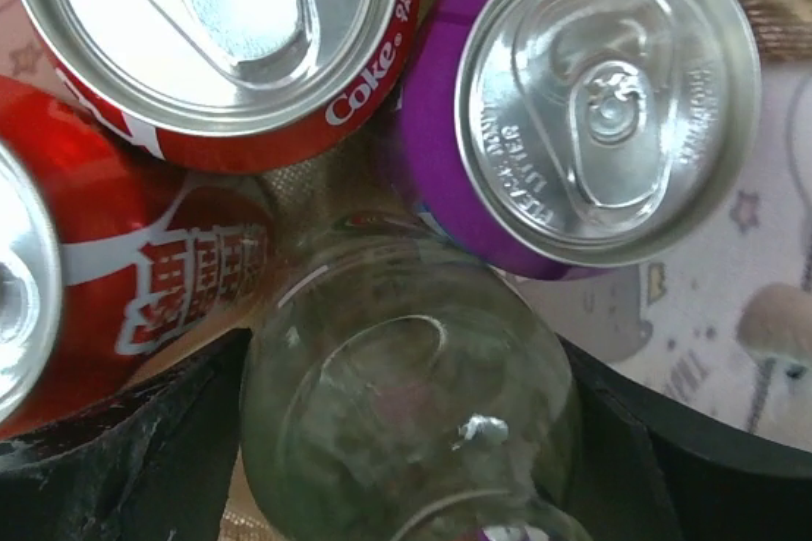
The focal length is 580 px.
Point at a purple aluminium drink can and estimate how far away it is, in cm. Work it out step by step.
Position in the image: (578, 103)
Opposite edges: (418, 44), (742, 163)
Size in pixels = √((742 − 418)² + (163 − 44)²) = 345 px
Actual size ≈ 6.0 cm
Depth = focal length × actual size ÷ size in pixels = 580 × 6.0 ÷ 345 = 10.1 cm
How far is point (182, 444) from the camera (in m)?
0.102
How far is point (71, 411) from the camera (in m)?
0.091
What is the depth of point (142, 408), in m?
0.092
